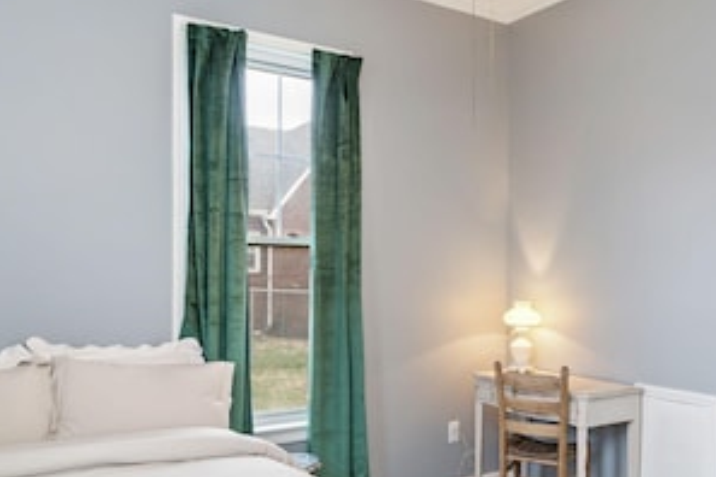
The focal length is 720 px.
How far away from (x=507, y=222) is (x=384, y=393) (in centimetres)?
133

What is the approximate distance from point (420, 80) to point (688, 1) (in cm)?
147

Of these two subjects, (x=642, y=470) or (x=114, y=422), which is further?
(x=642, y=470)

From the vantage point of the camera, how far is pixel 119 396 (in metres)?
2.77

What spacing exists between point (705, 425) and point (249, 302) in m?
2.27

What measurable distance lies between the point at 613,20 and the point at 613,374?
74.8 inches

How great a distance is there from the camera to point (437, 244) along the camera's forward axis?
163 inches

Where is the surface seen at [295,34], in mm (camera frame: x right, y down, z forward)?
(-295, -1031, 3805)

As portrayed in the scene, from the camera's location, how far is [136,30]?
11.2ft

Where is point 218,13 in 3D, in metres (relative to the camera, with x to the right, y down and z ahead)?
(-0.64, -1.07, 3.61)

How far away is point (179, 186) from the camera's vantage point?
344cm

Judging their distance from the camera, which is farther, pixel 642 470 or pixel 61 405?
pixel 642 470

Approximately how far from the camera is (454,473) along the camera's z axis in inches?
163

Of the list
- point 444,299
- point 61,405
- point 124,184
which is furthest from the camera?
point 444,299

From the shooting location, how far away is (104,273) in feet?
10.7

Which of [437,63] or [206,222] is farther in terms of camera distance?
[437,63]

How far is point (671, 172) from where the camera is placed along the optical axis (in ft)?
11.2

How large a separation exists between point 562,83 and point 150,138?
2255 millimetres

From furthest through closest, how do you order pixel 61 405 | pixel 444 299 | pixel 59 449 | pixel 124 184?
pixel 444 299 → pixel 124 184 → pixel 61 405 → pixel 59 449

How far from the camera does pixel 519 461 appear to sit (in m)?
3.60

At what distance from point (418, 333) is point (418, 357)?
0.14m

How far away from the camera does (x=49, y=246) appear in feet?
10.4

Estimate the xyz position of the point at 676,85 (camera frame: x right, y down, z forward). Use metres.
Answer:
(1.58, -0.75, 3.42)
